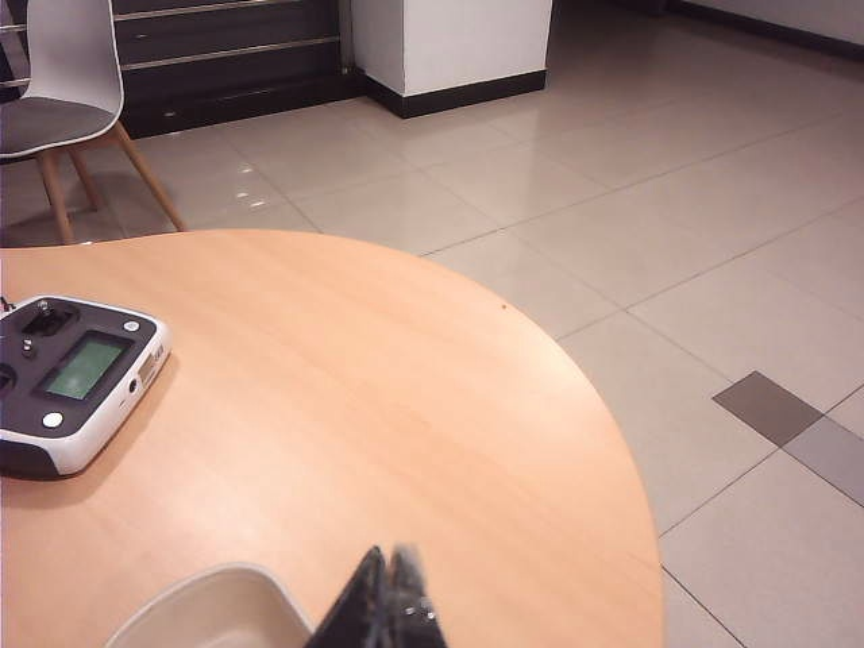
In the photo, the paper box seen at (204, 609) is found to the left of the gripper.
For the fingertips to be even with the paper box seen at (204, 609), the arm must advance 178 millimeters.
